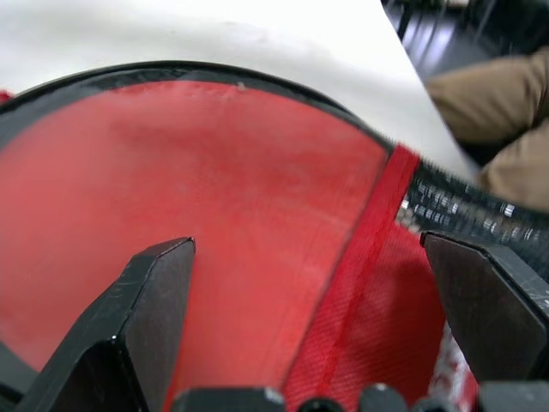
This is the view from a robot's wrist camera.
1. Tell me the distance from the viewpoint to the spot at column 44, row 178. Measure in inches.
Somewhere near 5 in.
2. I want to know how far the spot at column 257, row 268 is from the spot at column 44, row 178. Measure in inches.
Roughly 3 in in a straight line.
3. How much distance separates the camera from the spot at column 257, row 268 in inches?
Looks like 4 in.
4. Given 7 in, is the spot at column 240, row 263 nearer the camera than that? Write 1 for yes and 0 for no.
1
